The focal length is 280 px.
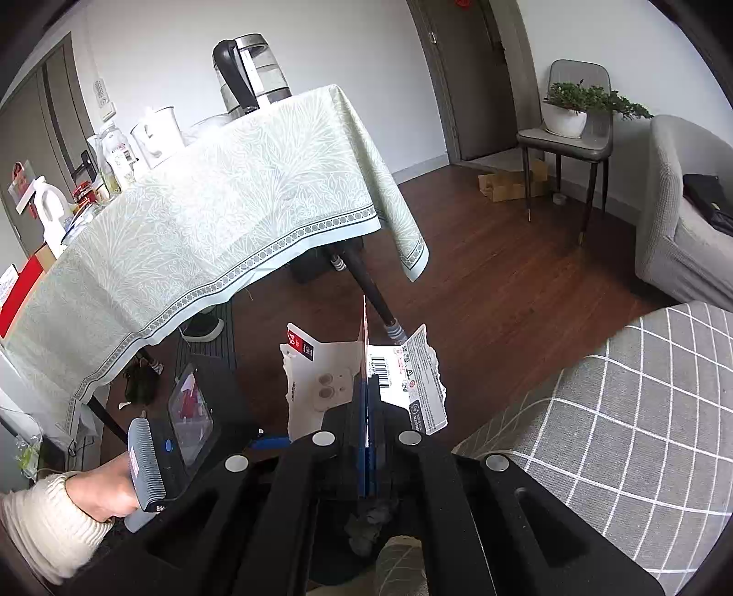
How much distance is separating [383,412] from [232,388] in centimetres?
12.3

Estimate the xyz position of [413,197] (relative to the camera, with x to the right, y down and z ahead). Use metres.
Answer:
(0.299, -0.705, 1.662)

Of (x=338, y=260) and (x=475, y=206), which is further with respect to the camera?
(x=475, y=206)

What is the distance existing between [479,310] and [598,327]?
42.0 cm

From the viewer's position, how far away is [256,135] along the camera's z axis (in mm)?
362

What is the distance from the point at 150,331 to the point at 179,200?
10.48 inches

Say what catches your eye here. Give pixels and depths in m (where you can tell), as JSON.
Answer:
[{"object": "torn card package", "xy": [389, 386], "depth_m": 0.145}, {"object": "checked table", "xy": [619, 413]}]

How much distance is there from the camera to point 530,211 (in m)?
1.133

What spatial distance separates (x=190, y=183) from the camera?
0.350 metres

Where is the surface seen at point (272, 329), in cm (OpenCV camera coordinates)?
(-38.0, 8.3, 110.1)

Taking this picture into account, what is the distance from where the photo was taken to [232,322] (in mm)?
1226

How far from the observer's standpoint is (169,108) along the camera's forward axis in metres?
0.307

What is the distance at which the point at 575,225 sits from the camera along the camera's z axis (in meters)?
1.041

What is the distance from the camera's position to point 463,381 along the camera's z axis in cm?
71.3

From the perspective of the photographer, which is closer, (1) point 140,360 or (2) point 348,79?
(1) point 140,360

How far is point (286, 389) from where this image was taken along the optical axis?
0.859 meters

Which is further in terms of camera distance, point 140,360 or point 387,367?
point 140,360

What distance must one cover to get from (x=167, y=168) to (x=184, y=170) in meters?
0.030
